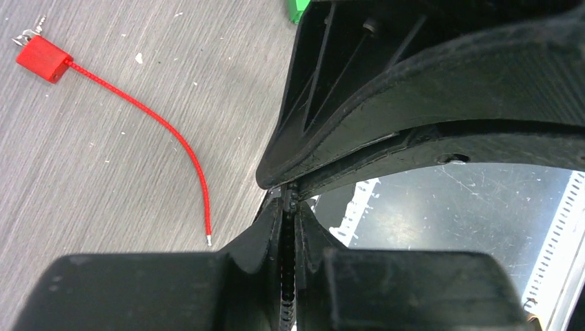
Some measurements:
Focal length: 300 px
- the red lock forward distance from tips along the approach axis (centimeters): 17.9
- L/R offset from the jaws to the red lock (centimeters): 23.6 left
